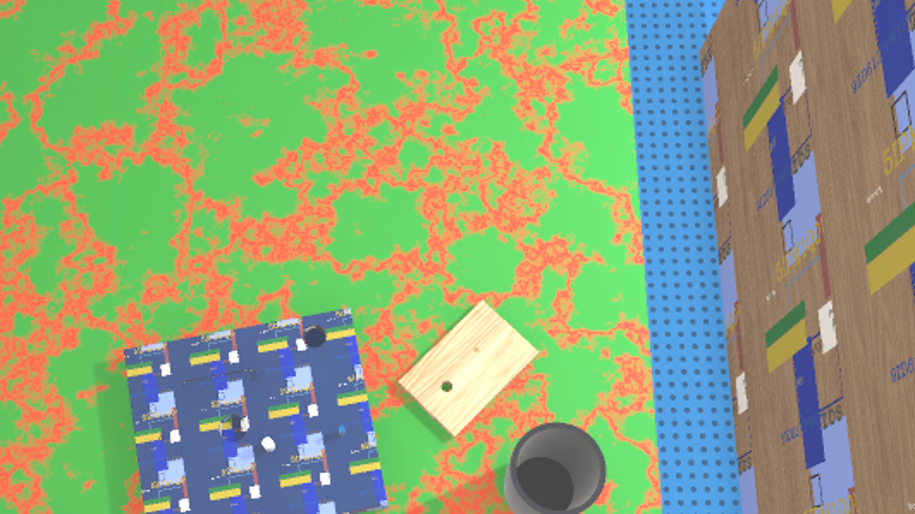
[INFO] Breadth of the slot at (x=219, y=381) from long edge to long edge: 1.1 cm
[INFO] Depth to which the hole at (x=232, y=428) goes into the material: 0.8 cm
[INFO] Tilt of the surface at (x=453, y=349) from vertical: 90°
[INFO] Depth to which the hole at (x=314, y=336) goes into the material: 1.8 cm
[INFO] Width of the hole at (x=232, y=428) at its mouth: 2.3 cm
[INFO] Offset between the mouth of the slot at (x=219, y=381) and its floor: 0.4 cm
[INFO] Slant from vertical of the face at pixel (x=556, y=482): 90°
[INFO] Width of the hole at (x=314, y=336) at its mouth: 2.0 cm
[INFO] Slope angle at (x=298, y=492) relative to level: 0°
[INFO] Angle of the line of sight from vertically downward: 21°
